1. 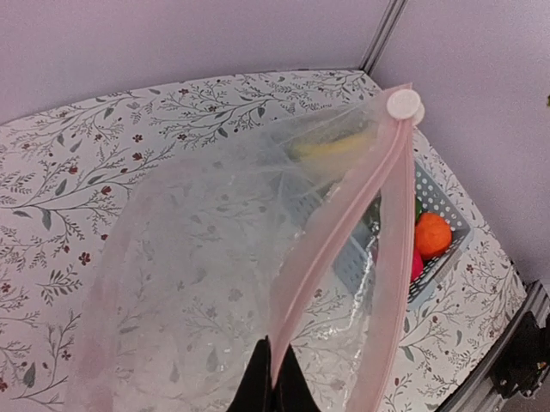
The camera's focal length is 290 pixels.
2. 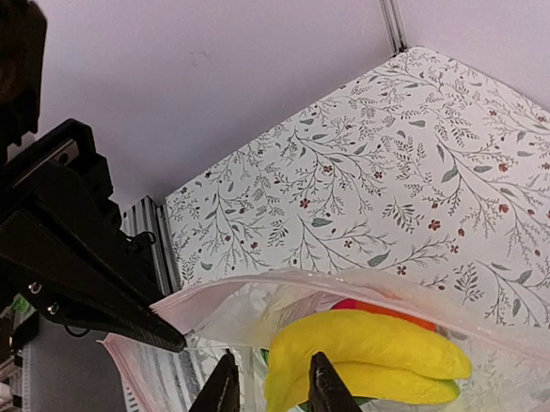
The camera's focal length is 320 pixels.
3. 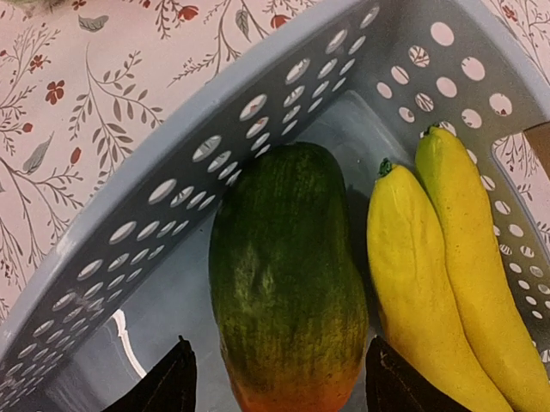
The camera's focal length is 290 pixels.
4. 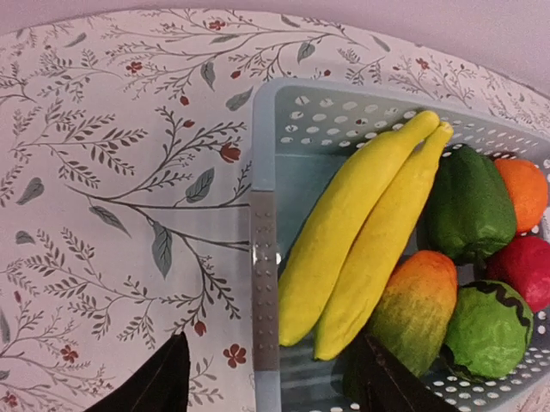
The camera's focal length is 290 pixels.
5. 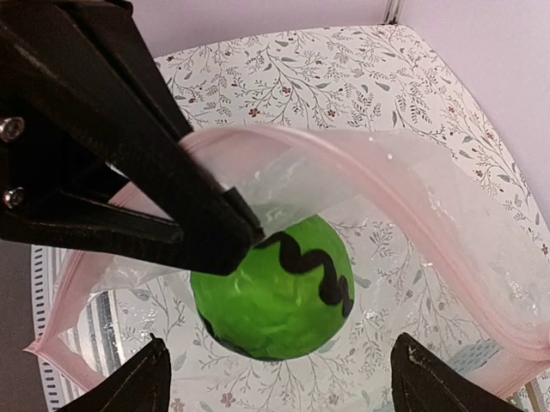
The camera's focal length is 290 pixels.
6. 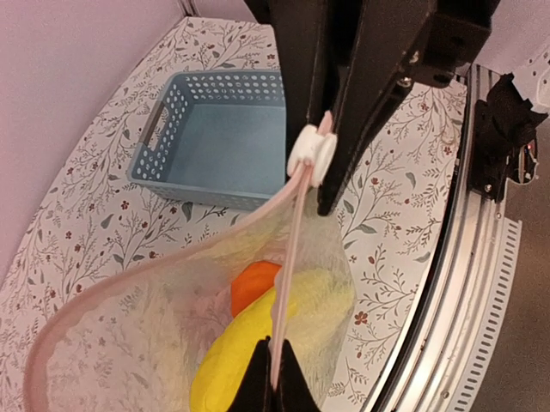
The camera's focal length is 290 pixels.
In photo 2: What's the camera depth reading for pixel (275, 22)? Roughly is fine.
582mm
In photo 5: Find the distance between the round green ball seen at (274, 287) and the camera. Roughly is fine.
115mm
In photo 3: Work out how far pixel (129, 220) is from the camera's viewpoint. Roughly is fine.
64mm
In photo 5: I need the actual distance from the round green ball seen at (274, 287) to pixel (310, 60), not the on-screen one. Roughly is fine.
518mm
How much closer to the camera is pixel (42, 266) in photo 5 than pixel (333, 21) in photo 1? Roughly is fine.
239mm
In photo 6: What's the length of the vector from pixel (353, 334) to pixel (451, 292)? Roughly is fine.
149mm
